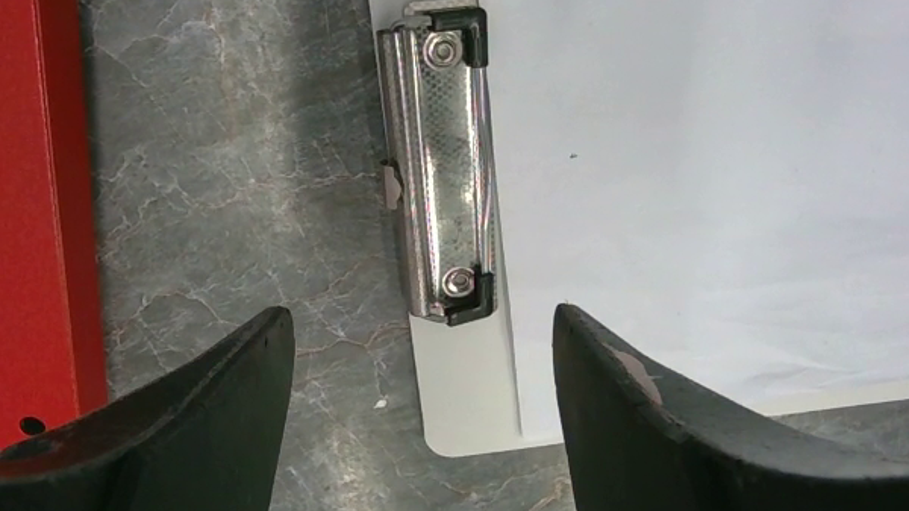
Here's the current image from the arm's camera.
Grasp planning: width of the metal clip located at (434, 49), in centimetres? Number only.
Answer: 3.1
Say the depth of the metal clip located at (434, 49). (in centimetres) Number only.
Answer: 18.0
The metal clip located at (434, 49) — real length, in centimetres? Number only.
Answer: 9.6
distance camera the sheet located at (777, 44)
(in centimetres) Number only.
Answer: 18.6
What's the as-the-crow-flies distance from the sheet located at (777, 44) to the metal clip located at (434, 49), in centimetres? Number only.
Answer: 9.9
